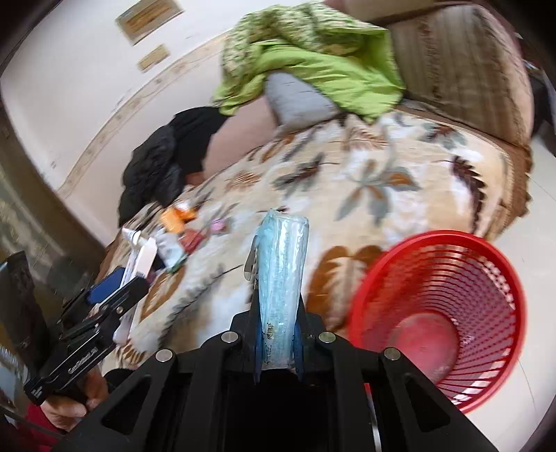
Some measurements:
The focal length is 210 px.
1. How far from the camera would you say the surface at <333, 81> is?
55.3 cm
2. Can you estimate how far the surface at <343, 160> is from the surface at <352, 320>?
33.9 cm
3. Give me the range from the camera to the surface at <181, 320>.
32.5 cm
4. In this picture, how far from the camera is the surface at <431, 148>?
30.4 cm
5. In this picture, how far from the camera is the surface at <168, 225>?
54.2 cm
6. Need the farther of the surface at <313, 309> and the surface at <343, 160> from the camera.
The surface at <343, 160>
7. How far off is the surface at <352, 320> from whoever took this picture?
19.5 cm
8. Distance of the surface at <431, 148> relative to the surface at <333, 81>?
44.6 cm
